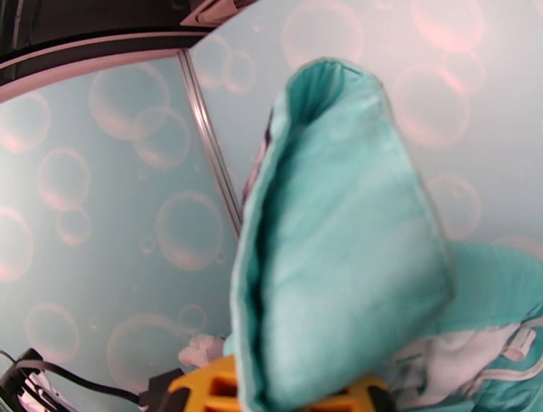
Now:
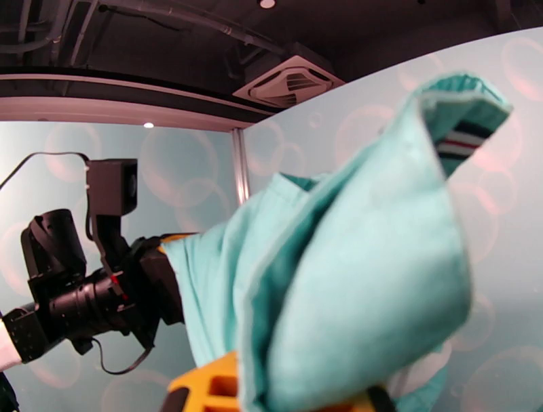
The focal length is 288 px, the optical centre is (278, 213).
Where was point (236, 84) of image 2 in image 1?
[182, 14]
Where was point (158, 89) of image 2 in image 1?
[103, 40]
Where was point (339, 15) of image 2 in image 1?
out of view
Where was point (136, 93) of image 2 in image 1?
[82, 51]
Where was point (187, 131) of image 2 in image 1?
[132, 66]
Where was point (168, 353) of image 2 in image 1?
[158, 290]
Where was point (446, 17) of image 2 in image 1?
out of view
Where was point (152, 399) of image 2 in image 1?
[154, 343]
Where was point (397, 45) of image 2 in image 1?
out of view
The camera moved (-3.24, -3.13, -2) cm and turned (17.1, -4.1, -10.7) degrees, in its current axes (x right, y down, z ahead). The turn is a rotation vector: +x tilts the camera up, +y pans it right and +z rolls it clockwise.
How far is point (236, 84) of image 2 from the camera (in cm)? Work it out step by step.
In image 1: (182, 14)
Lens distortion: too large to triangulate
Estimated depth: about 299.9 cm
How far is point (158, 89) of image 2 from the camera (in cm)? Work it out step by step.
In image 1: (103, 40)
Lens distortion: too large to triangulate
Estimated depth: about 235.1 cm
